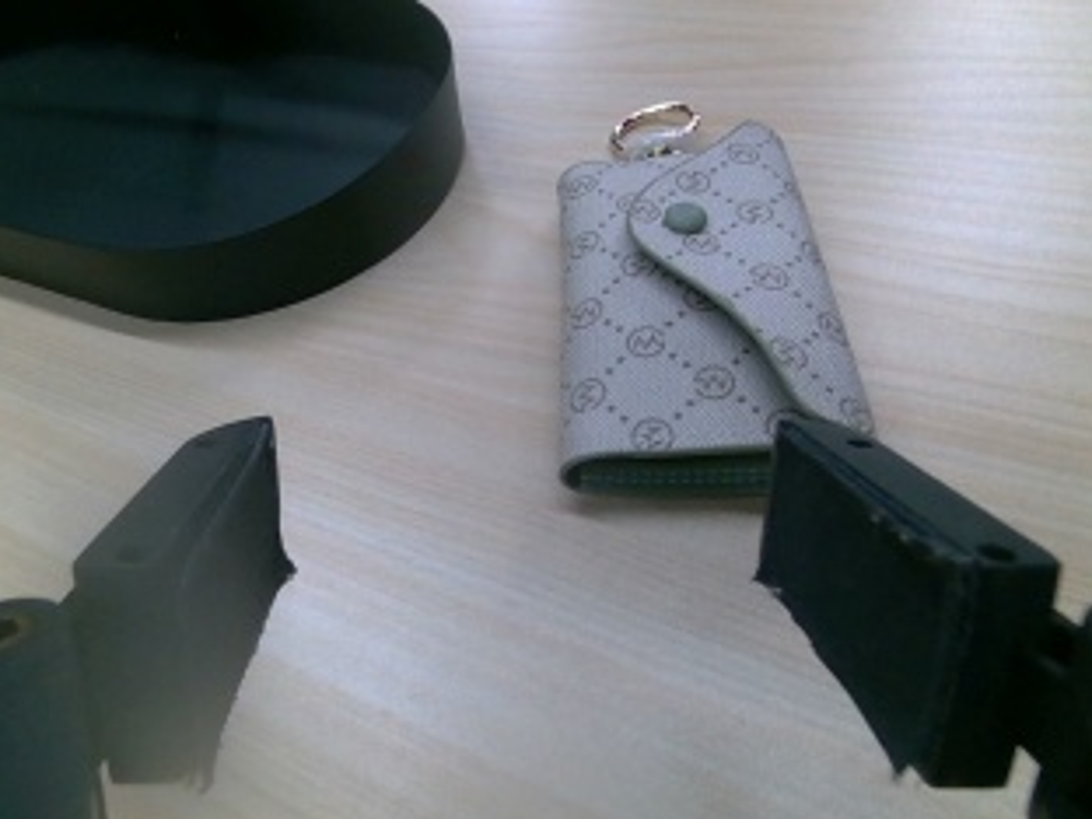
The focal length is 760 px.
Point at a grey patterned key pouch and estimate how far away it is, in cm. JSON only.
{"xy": [705, 334], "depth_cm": 17.0}
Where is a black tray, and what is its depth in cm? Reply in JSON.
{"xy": [169, 155], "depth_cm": 28.9}
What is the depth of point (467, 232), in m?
0.237
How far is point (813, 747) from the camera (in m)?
0.137
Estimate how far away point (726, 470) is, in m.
0.162
